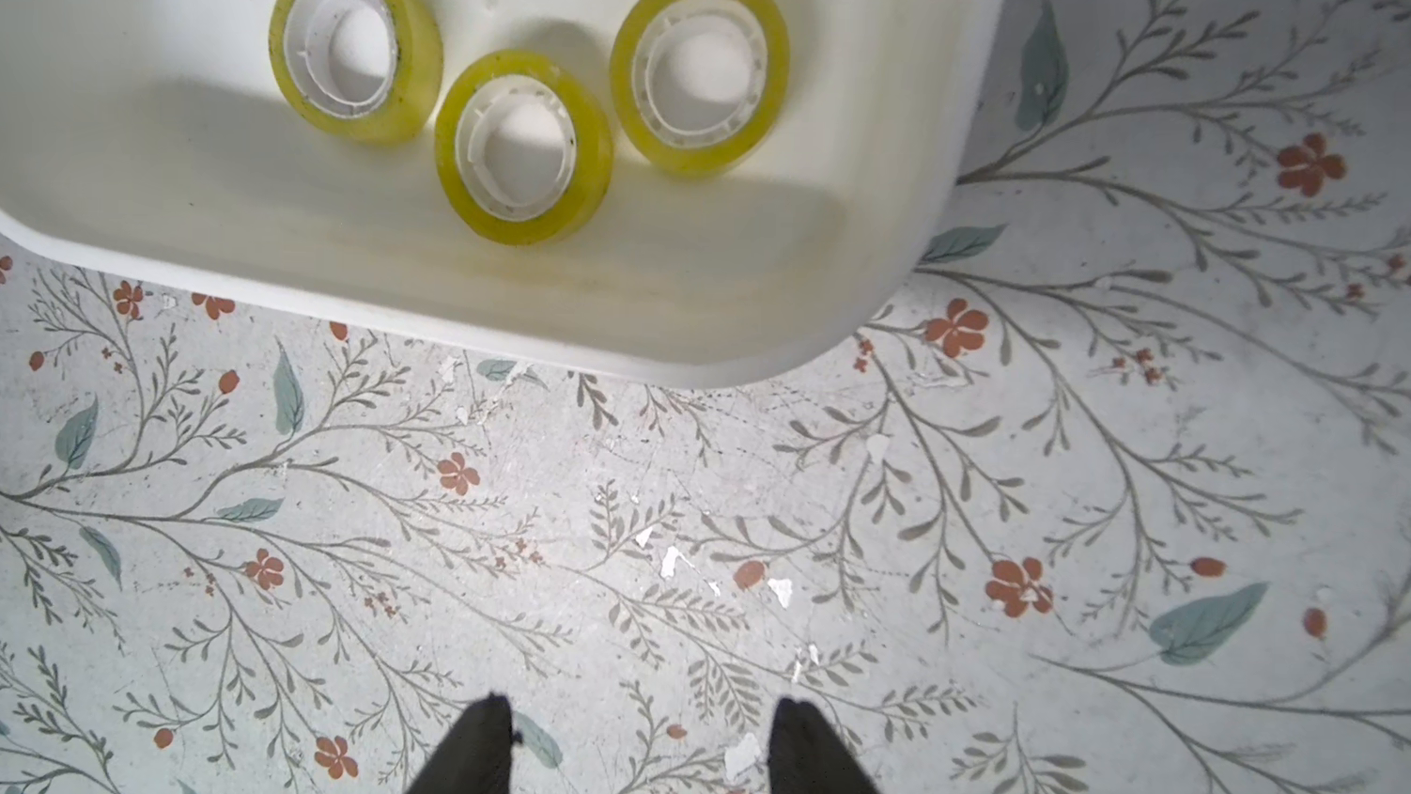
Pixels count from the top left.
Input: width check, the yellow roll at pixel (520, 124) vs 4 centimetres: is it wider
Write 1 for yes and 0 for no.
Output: 1
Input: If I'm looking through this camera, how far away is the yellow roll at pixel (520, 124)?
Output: Somewhere near 19.2 centimetres.
